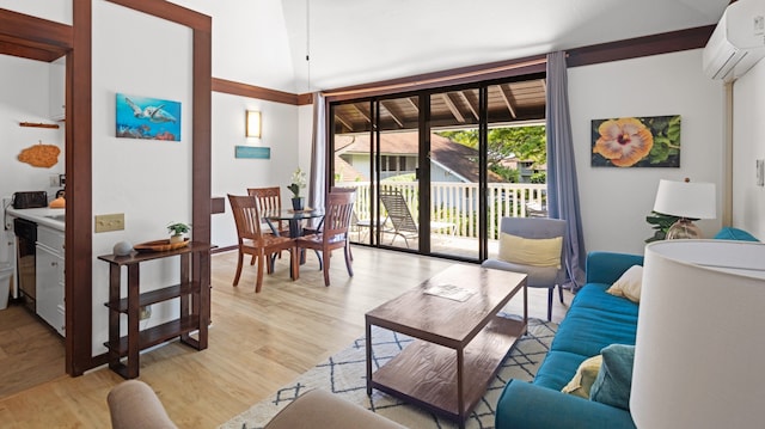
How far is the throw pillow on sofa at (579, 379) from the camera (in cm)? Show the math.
Opposite edges: (598, 354), (581, 397)
Actual span ≈ 15.8 cm
Span in pixels = √((598 - 581)² + (397 - 354)²) = 46 px
Focal length ≈ 410 px
Distance from the camera = focal length · actual span / span in pixels = 410 · 15.8 / 46 = 140.8 cm
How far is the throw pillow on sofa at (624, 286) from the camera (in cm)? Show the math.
Opposite edges: (635, 265), (634, 303)
Actual span ≈ 25.6 cm
Span in pixels = √((635 - 634)² + (303 - 265)²) = 38 px
Distance from the camera = focal length · actual span / span in pixels = 410 · 25.6 / 38 = 276.2 cm
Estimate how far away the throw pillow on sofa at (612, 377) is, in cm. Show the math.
Opposite edges: (615, 344), (609, 405)
Actual span ≈ 18.1 cm
Span in pixels = √((615 - 609)² + (405 - 344)²) = 61 px
Distance from the camera = focal length · actual span / span in pixels = 410 · 18.1 / 61 = 121.7 cm
